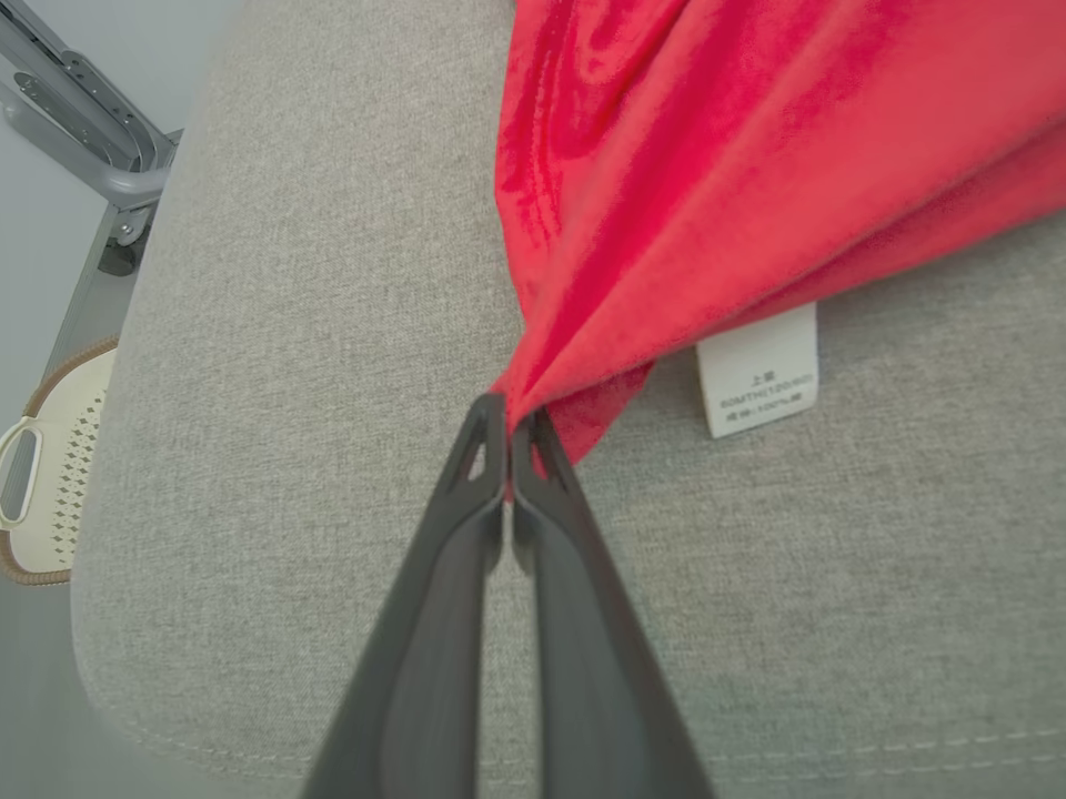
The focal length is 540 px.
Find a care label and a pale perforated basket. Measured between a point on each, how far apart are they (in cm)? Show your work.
Care label: pixel (761, 372), depth ≈ 12.7 cm
Pale perforated basket: pixel (52, 466), depth ≈ 55.3 cm
Offset across the image ≈ 53.0 cm
Depth offset = 55.3 - 12.7 = 42.6 cm
Distance = √(offset across the image² + depth offset²) = √(53.0² + 42.6²) = 68.0 cm
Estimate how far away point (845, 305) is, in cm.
13.9
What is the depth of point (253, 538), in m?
0.172
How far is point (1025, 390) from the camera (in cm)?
12.3
